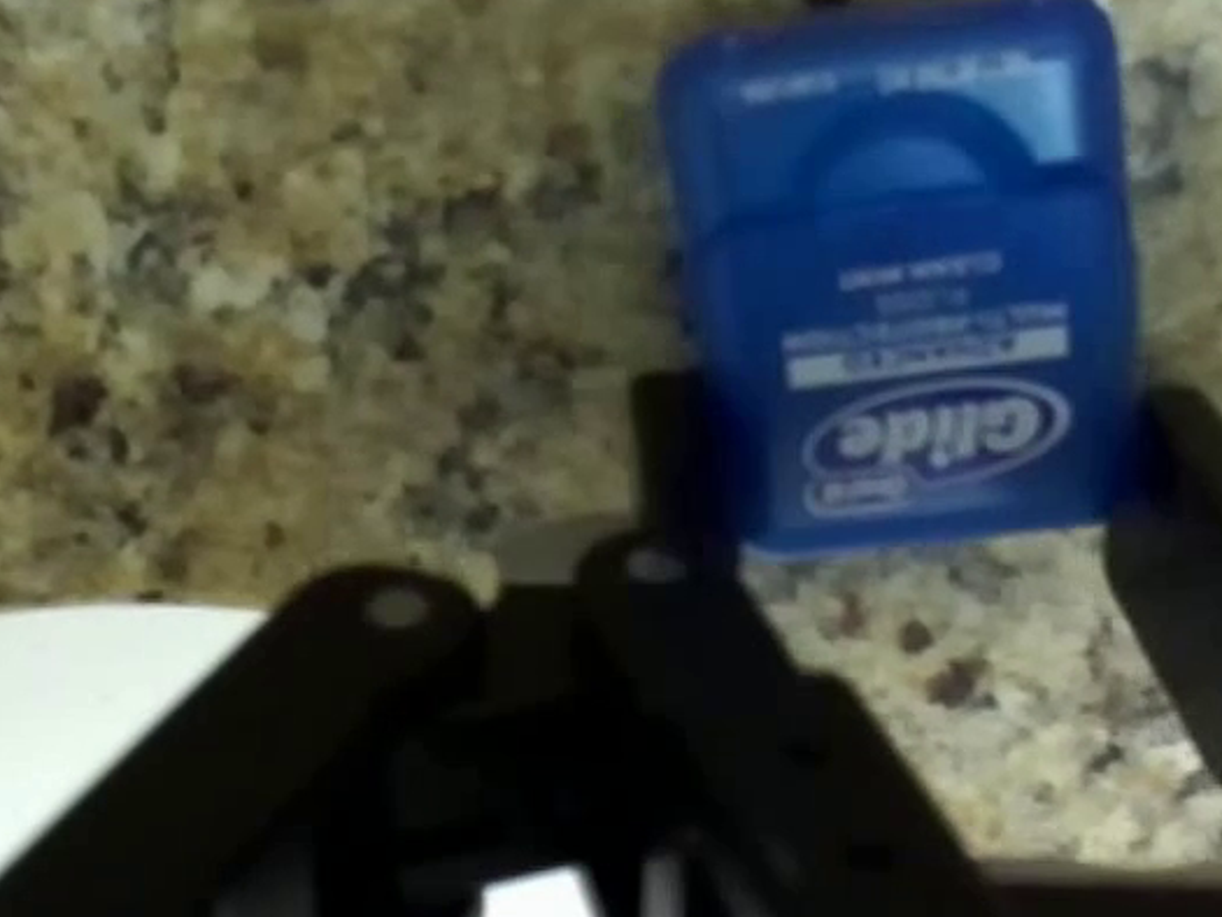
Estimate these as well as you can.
### What's the small blue container located at (x=906, y=238)'s width?
It measures about 1.5 inches.

### How far does the camera sit from the small blue container located at (x=906, y=238)?
The depth is 5.7 inches.

